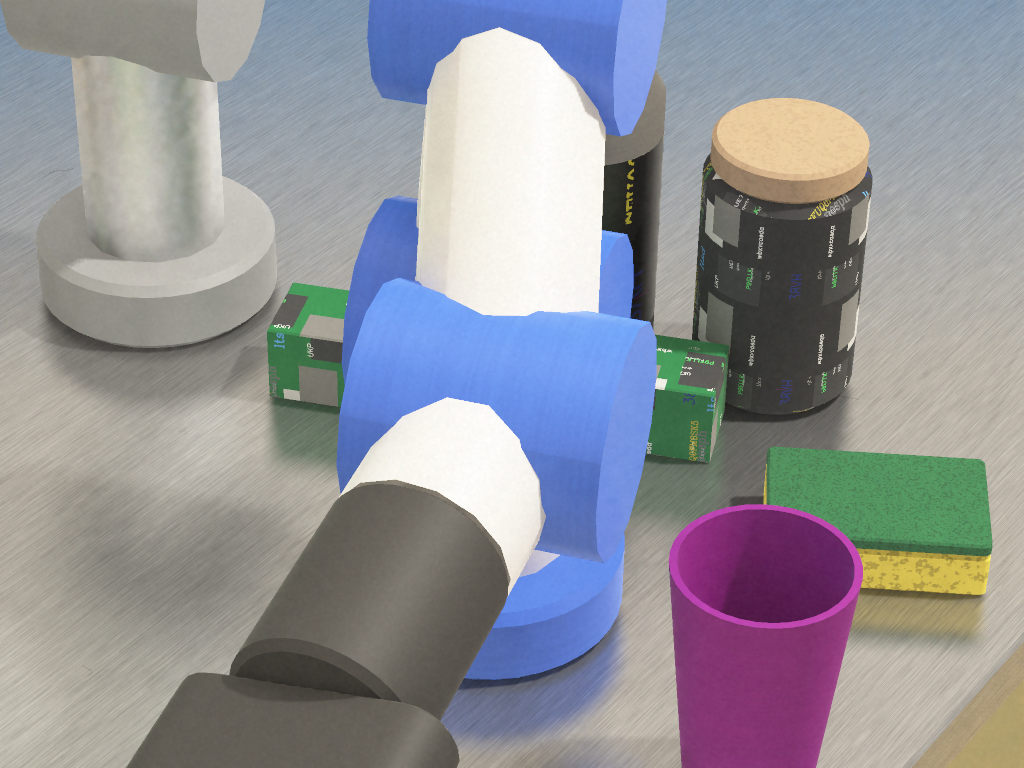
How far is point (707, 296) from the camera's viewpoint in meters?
1.237

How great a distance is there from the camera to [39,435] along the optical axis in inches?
48.68

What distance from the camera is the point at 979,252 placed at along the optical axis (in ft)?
4.493

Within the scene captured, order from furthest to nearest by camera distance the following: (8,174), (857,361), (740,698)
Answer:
1. (8,174)
2. (857,361)
3. (740,698)

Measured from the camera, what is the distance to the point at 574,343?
3.084 feet

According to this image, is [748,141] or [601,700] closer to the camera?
[601,700]

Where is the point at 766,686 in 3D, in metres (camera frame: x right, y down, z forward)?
(0.091, 0.109, 0.992)

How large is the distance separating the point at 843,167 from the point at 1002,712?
3.225 feet

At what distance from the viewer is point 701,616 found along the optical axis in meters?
0.983

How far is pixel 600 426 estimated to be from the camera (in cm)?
92.5

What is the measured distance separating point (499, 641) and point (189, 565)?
152mm

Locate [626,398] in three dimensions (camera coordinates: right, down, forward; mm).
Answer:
(39, 5, 948)

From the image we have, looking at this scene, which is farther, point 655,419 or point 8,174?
point 8,174

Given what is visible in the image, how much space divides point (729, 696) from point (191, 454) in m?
0.327

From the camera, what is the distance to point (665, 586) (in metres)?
1.158

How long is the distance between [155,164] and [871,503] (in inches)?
14.19

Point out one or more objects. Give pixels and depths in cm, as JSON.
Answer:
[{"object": "sponge", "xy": [894, 513], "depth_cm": 115.6}, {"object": "cup", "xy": [751, 665], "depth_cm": 98.5}]

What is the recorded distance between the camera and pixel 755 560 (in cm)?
103.8
